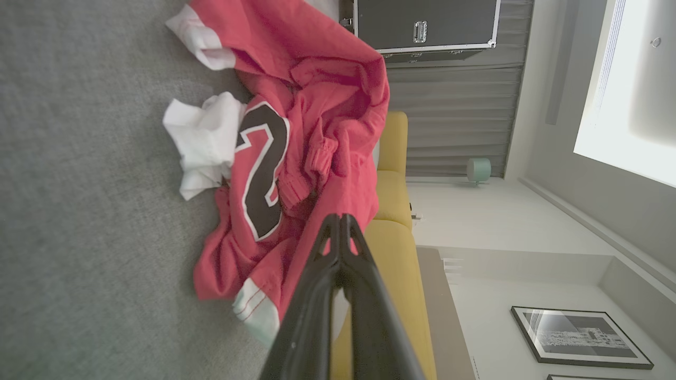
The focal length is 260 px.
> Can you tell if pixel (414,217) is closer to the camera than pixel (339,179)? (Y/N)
N.
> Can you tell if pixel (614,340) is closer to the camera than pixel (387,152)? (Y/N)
Y.
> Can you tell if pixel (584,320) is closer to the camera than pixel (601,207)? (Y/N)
Y.
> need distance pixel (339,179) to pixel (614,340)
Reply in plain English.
Straight line: 2.3 m.
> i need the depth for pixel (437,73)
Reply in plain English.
3.2 m from the camera.
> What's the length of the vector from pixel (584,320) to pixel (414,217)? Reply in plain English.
About 1.4 m apart.
